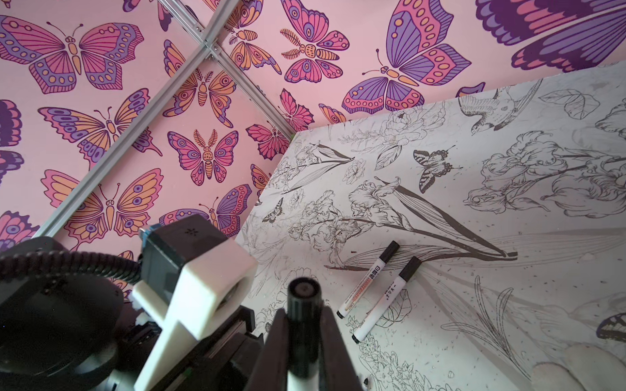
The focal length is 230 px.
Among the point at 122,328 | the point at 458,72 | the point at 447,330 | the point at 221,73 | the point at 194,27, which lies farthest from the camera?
the point at 221,73

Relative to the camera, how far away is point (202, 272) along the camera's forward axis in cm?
9.3

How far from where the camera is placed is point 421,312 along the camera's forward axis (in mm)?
300

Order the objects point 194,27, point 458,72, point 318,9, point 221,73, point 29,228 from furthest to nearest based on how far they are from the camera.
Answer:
point 221,73 → point 194,27 → point 29,228 → point 318,9 → point 458,72

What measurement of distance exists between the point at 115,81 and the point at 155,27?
178 mm

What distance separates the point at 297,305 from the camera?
3.02 inches

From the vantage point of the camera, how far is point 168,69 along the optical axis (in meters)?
0.633

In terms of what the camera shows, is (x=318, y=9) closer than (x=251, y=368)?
No

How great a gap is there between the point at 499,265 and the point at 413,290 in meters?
0.100

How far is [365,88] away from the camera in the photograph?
56.0cm

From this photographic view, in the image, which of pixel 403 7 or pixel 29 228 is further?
pixel 29 228

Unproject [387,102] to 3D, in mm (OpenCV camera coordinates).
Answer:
(177, -209, 558)

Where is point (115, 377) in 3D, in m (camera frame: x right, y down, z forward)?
(-0.124, 0.107, 0.140)

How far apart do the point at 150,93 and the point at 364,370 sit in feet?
2.517

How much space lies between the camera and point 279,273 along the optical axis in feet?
1.658

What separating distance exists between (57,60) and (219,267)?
0.751 meters

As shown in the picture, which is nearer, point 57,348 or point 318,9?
point 57,348

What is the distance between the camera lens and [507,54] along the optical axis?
37.1 centimetres

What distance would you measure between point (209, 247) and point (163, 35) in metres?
0.772

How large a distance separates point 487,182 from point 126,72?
2.706ft

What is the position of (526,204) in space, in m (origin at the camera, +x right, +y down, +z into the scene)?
(0.259, 0.010, 0.292)

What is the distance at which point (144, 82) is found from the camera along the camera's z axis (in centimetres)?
60.1

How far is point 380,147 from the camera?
0.512 metres
